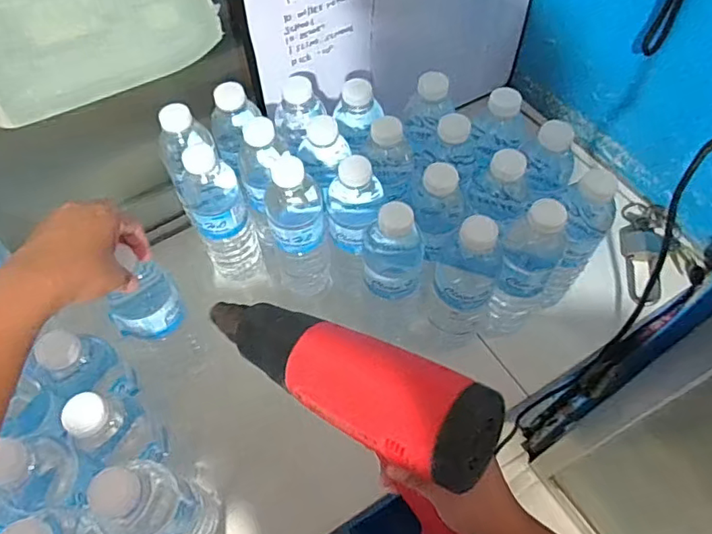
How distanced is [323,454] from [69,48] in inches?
18.91

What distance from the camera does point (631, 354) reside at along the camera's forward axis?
2.850ft

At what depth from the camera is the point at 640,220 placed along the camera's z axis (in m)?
0.720

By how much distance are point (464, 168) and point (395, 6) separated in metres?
0.215

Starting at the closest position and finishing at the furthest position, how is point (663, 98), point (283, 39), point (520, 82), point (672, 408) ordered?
point (283, 39), point (663, 98), point (520, 82), point (672, 408)

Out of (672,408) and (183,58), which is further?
(672,408)

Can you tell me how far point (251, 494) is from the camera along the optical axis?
1.864 ft

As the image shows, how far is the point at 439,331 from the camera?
0.637 metres

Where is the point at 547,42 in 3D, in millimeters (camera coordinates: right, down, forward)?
(263, -309, 755)

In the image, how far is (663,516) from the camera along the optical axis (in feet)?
4.467

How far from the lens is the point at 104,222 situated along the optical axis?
0.399 m

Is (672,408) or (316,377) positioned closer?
(316,377)

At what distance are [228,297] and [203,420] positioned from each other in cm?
15.1

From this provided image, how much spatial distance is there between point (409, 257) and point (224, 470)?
0.986ft

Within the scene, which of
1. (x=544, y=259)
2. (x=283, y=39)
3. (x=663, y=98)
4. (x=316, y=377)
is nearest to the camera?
(x=316, y=377)

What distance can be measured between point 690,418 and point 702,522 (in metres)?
0.256

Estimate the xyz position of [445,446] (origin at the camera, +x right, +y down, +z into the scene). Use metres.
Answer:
(0.055, 0.111, 0.335)

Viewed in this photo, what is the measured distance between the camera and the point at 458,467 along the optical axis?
33.6 cm

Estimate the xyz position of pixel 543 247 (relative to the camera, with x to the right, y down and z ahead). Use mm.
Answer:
(178, -18, 520)

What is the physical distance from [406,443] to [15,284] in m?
0.269

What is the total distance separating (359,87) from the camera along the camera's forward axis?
1.867ft

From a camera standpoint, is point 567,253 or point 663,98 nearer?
point 567,253

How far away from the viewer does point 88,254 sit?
1.237ft
